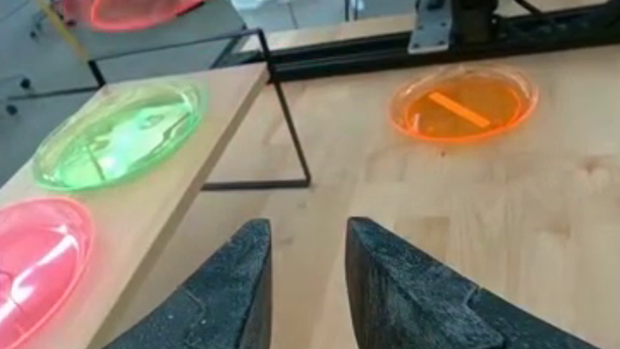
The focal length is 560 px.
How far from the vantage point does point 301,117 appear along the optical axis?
2.330 ft

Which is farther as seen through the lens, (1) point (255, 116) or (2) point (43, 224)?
(1) point (255, 116)

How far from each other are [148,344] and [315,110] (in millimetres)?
661

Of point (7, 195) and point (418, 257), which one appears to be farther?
point (7, 195)

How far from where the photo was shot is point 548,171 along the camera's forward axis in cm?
52.1

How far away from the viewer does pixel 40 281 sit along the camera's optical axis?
1.102 ft

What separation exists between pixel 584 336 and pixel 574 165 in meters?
0.183

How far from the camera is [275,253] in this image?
0.522m

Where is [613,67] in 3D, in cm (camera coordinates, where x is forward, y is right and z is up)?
(62.3, 32.6, 11.5)

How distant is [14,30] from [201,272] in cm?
555.7

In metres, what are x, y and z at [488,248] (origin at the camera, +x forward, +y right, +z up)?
(0.465, 0.143, -0.059)

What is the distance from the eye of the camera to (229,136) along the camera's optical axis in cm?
43.8

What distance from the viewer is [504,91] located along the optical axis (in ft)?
2.085

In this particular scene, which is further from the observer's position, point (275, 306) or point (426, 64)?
point (426, 64)

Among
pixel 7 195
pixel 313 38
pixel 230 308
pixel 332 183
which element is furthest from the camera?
pixel 313 38

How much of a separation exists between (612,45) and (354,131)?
30.9cm

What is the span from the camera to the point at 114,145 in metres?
0.453

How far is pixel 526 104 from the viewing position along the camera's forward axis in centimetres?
60.5

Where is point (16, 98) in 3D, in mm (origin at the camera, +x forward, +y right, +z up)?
(3551, -1971, 505)

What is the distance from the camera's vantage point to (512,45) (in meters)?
0.691

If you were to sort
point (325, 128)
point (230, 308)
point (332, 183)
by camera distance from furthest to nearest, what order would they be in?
point (325, 128)
point (332, 183)
point (230, 308)

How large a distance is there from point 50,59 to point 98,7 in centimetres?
413.6

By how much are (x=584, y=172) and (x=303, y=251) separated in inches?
10.09
